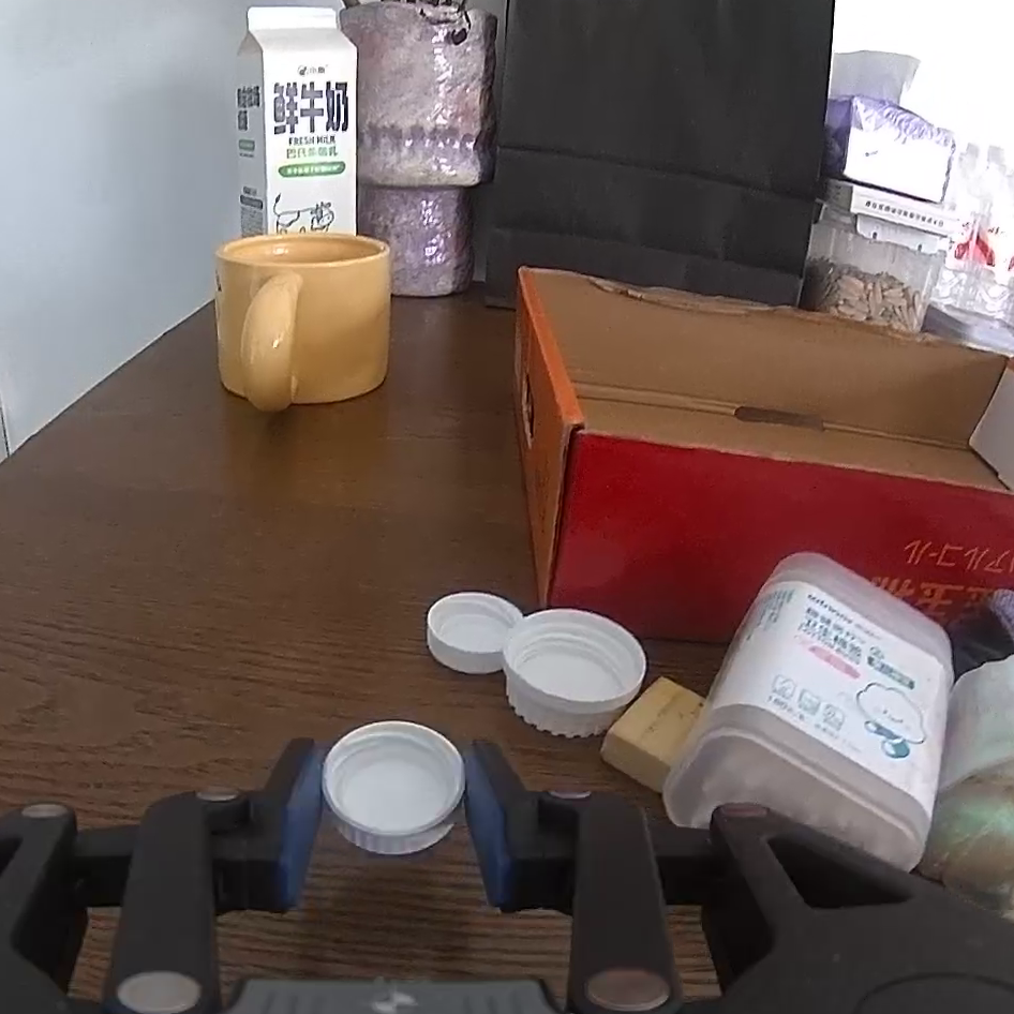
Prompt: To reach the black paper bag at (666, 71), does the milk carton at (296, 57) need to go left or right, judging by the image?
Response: right

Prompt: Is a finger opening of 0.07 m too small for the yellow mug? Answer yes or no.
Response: yes

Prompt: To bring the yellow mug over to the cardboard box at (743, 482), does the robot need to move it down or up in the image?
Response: down

